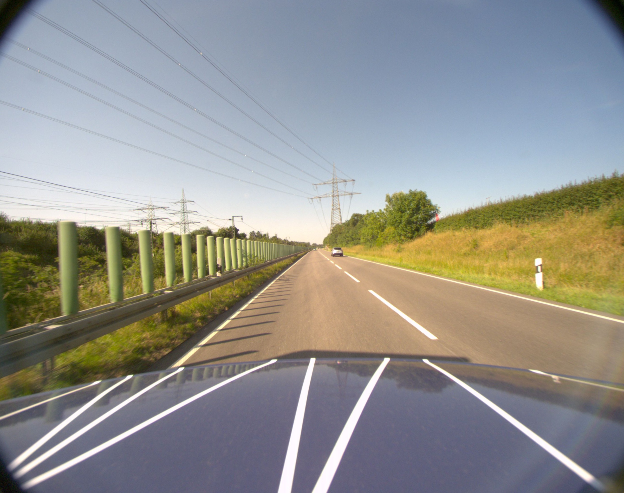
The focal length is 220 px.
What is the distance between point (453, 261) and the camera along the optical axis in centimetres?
1416

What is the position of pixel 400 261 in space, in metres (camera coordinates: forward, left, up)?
(20.11, -8.06, -1.15)

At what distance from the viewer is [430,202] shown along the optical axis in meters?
27.9

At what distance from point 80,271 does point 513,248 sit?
18.6m

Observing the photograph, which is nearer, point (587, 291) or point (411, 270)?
point (587, 291)

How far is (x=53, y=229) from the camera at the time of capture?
3093cm

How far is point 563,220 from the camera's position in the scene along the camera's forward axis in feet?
35.9

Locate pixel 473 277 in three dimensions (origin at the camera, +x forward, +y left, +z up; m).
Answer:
(10.03, -7.32, -1.32)

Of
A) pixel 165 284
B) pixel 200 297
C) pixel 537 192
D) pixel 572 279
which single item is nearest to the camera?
pixel 165 284

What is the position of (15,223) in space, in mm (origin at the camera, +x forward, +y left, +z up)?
(29916, 40706, 3439)

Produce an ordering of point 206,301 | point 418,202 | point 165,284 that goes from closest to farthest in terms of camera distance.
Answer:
1. point 165,284
2. point 206,301
3. point 418,202

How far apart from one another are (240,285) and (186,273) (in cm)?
402

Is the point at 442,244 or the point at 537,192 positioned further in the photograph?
the point at 442,244

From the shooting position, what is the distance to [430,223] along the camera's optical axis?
28793 millimetres

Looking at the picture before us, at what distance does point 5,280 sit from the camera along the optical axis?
412cm

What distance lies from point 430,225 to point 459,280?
20.6m

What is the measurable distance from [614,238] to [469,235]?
9.10 meters

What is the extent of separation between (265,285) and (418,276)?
24.8ft

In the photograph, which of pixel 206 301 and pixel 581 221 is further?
pixel 581 221

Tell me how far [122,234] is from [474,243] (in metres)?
54.8

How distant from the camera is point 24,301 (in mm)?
4467

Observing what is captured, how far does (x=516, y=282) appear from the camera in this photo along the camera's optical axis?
8.53 metres

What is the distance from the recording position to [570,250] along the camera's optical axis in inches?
361
